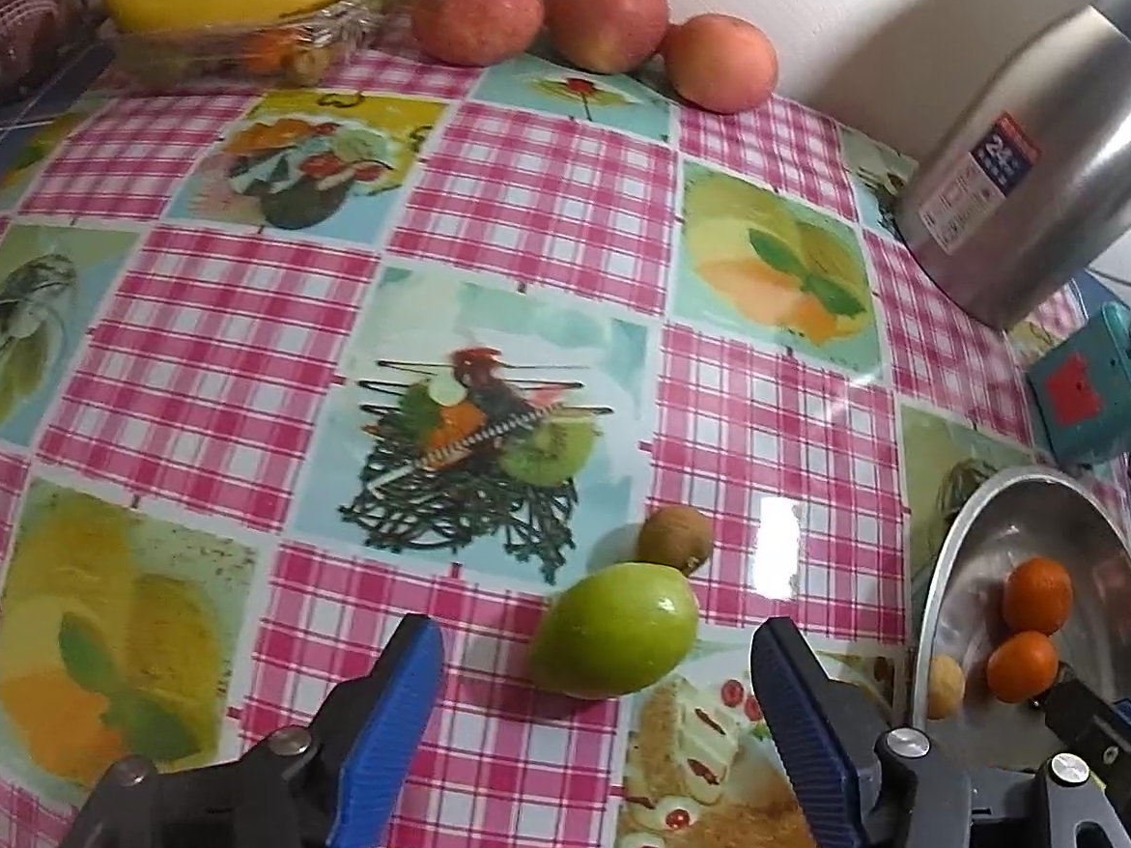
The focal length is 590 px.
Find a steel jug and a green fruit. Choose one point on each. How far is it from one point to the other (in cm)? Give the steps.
Steel jug: at (1056, 150), depth ≈ 21.2 cm
Green fruit: at (621, 625), depth ≈ 16.3 cm
Gap in the image plane ≈ 32.4 cm
Depth gap = 21.2 - 16.3 = 4.9 cm
Total distance = √(gap in the image plane² + depth gap²) = √(32.4² + 4.9²) = 32.8 cm
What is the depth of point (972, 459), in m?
0.269
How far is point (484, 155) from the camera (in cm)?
26.3
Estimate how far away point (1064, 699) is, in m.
0.207
